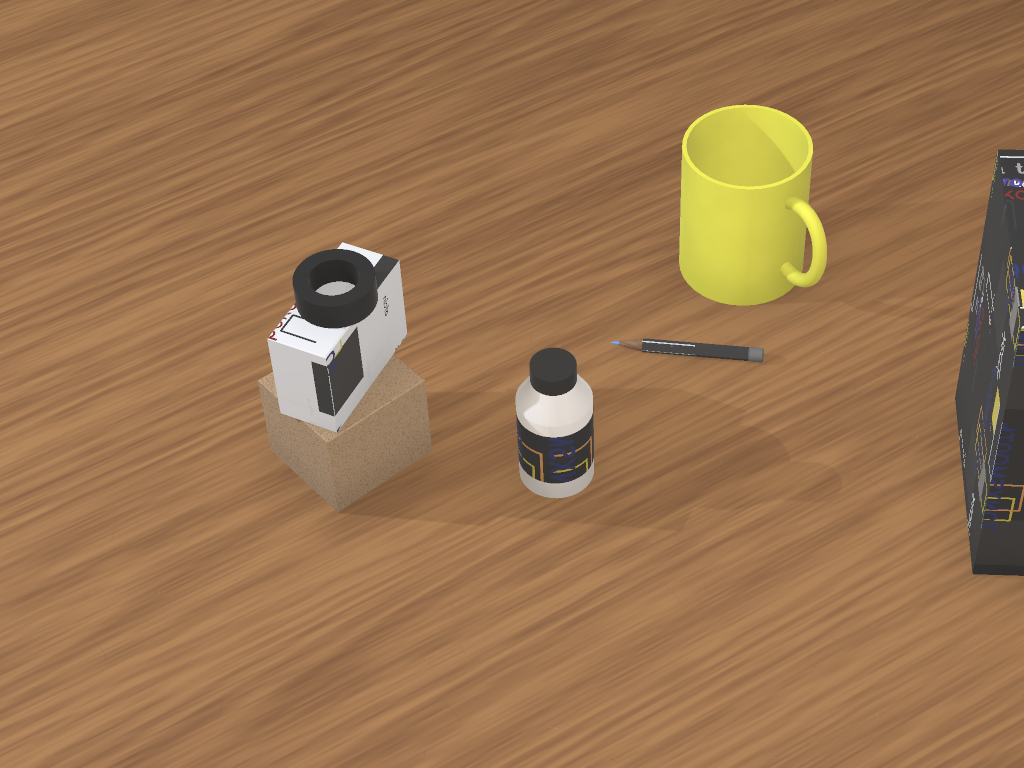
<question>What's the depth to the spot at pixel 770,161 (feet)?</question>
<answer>Roughly 4.9ft from the viewpoint.</answer>
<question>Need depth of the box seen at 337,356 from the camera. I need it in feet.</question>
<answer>It's 4.2ft away.</answer>
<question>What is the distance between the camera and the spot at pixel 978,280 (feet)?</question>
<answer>Roughly 4.3ft from the viewpoint.</answer>
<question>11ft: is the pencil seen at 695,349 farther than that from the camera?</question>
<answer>No.</answer>
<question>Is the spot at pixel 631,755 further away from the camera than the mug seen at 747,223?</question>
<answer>No.</answer>
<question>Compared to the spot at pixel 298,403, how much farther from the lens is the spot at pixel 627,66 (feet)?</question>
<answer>My estimate is 1.2ft.</answer>
